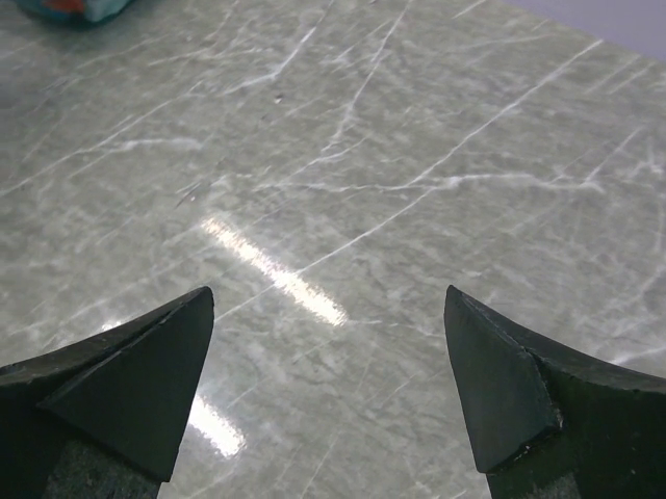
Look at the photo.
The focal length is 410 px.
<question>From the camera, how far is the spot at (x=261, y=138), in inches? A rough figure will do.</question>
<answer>19</answer>
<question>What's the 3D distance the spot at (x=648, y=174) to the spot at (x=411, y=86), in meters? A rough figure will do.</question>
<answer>0.27</answer>
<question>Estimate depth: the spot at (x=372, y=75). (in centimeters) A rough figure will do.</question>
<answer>50</answer>
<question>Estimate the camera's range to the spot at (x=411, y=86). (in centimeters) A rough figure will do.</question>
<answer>49</answer>
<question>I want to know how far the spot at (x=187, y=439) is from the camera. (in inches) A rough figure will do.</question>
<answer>14</answer>
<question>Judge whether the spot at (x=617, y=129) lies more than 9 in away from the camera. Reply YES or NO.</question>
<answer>YES</answer>
